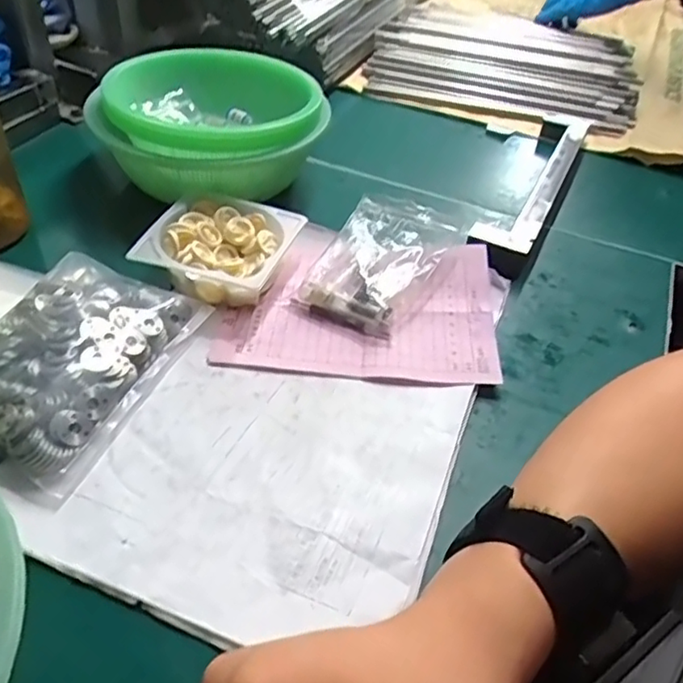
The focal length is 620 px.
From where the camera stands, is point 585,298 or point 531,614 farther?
point 585,298

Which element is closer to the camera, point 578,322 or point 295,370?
point 295,370

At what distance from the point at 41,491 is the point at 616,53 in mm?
780

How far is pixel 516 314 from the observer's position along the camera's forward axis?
1.404 ft

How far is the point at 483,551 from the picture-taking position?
237 millimetres

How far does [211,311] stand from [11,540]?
20.5 cm

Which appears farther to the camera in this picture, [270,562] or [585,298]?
[585,298]

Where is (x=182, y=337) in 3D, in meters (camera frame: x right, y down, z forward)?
(-0.099, -0.003, 0.389)

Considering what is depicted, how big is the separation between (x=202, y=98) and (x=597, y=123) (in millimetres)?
410

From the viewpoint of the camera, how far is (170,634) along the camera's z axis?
0.861 feet

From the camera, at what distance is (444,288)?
436mm

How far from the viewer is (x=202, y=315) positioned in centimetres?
40.1

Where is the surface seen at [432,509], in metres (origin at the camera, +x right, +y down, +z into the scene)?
(0.046, 0.084, 0.313)

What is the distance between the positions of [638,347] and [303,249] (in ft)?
0.80

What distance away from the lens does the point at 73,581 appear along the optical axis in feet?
0.90

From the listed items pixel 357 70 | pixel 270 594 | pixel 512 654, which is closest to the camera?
pixel 512 654

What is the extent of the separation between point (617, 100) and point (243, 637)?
68.0 centimetres

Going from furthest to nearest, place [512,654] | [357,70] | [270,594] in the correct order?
1. [357,70]
2. [270,594]
3. [512,654]

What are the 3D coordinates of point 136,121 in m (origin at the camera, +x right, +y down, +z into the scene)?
(-0.146, -0.156, 0.443)

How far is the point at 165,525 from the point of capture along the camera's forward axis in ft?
0.97

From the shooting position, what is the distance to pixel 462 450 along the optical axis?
34.0 centimetres

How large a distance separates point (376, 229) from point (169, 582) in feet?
0.92

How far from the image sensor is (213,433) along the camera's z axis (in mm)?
339
